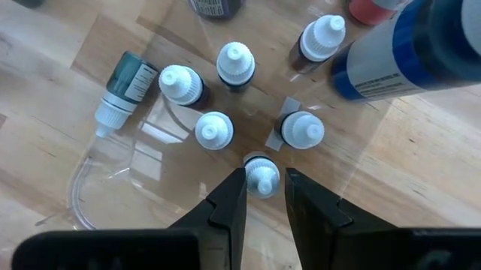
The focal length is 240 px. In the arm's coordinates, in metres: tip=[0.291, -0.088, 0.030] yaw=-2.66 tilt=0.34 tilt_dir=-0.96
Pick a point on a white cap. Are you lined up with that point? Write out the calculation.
White cap: pixel (214, 127)
Going straight down, the gripper lands at: (267, 177)
Offset right in the image ≈ -0.022 m
Offset up in the image ≈ 0.022 m
Image right, in the arm's axes = (cos(yaw), sin(yaw)) = (cos(-2.66), sin(-2.66)) = (-0.886, -0.463)
Image up, in the arm's axes = (-sin(yaw), cos(yaw)) = (0.463, -0.886)
Move = offset right * image right + offset up * image up = -0.022 * (-0.886, -0.463) + 0.022 * (0.463, -0.886) = (0.030, -0.009) m
Goal = tip + move = (0.291, -0.088) + (0.030, -0.009) = (0.321, -0.097) m
Length of the move = sqrt(0.030^2 + (-0.009)^2) = 0.031 m
Lined up (within 0.02 m)? 0.031 >= 0.02, so no
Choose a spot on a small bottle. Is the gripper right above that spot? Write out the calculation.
Small bottle: pixel (321, 37)
Going straight down, the gripper lands at: (267, 177)
Offset right in the image ≈ 0.023 m
Offset up in the image ≈ 0.061 m
Image right, in the arm's axes = (cos(yaw), sin(yaw)) = (cos(-2.66), sin(-2.66)) = (-0.886, -0.463)
Image up, in the arm's axes = (-sin(yaw), cos(yaw)) = (0.463, -0.886)
Move = offset right * image right + offset up * image up = 0.023 * (-0.886, -0.463) + 0.061 * (0.463, -0.886) = (0.008, -0.065) m
Goal = tip + move = (0.291, -0.088) + (0.008, -0.065) = (0.299, -0.153) m
Length of the move = sqrt(0.008^2 + (-0.065)^2) = 0.065 m
Lined up (within 0.02 m)? 0.065 >= 0.02, so no
